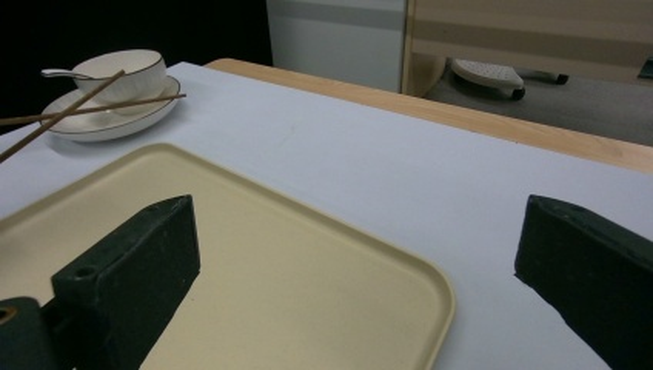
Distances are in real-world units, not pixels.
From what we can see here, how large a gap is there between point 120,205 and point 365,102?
0.330 metres

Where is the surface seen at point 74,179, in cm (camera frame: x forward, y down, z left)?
(37.1, -0.6, 28.1)

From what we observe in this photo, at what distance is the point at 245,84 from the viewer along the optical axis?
0.544m

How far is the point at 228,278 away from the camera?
0.254 meters

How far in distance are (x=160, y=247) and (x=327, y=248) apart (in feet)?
0.670

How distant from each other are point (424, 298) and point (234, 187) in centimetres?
20.5

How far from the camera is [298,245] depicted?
27.4cm

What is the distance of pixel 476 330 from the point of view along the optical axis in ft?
0.699

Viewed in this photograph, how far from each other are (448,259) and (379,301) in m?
0.066

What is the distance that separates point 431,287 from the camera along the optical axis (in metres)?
0.236

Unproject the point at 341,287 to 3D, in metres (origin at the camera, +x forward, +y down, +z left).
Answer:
(0.242, 0.074, -0.011)

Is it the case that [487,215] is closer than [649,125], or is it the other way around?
[487,215]

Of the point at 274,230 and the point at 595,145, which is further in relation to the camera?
the point at 595,145

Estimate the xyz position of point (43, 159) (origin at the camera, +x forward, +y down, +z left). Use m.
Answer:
(0.407, -0.031, 0.346)

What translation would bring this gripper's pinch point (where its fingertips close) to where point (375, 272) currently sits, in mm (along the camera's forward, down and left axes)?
(138, 59, -28)

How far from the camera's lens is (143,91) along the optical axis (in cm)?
43.8

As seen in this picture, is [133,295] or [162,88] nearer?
[133,295]

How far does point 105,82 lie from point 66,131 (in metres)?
0.092

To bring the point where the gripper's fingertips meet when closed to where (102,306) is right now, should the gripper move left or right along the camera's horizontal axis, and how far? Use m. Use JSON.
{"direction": "left", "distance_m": 0.047}

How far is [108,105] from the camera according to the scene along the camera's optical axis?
0.433 metres

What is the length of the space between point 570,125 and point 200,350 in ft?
5.436

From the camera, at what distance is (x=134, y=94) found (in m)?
0.433

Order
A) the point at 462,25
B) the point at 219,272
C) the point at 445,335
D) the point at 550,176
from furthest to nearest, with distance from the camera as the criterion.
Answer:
the point at 462,25 > the point at 550,176 > the point at 219,272 > the point at 445,335

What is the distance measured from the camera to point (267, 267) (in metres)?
0.260

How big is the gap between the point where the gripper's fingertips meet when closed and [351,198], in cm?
20.6

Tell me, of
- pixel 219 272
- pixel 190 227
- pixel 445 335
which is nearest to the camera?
pixel 190 227

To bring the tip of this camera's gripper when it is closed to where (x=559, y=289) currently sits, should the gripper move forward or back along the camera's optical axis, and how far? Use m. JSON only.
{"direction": "back", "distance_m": 0.034}
